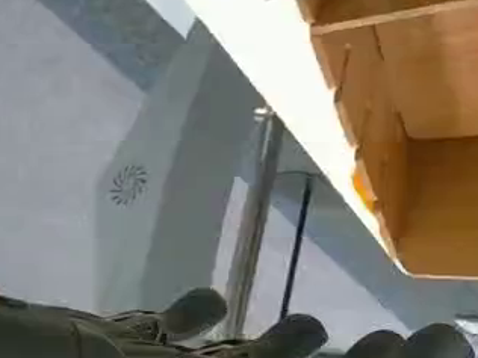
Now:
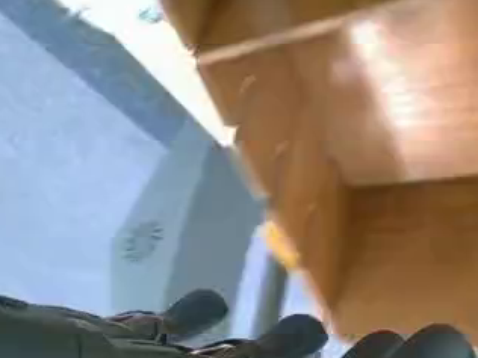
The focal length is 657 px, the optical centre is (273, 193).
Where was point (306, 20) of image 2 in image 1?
[422, 4]
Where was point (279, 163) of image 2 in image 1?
[366, 119]
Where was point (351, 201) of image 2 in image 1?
[410, 150]
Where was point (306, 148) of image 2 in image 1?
[381, 106]
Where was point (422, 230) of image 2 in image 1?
[477, 179]
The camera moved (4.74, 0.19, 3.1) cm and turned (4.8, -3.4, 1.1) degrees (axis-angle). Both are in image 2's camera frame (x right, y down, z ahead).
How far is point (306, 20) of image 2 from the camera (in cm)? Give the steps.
In image 1: (422, 4)
Lens distortion: small
With the camera's turn undone = (422, 4) rotated by (-4.8, 3.4, -1.1) degrees = (457, 57)
Shift in x = 457 - 306 = 151 px
Pixels from centre = 457 - 273 = 184 px
Depth = (focal length * move right - pixels from centre * move ahead) / shift = (657 * 4.74 - 184 * 3.1) / 151 = (3114.18 - 570.4) / 151 = 2543.78 / 151 = 16.8 cm
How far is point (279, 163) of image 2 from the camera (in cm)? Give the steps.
In image 1: (366, 119)
Lens distortion: small
With the camera's turn undone = (366, 119) rotated by (-4.8, 3.4, -1.1) degrees = (405, 172)
Shift in x = 405 - 279 = 126 px
Pixels from centre = 405 - 273 = 132 px
Depth = (focal length * move right - pixels from centre * move ahead) / shift = (657 * 4.74 - 132 * 3.1) / 126 = (3114.18 - 409.2) / 126 = 2704.98 / 126 = 21.5 cm
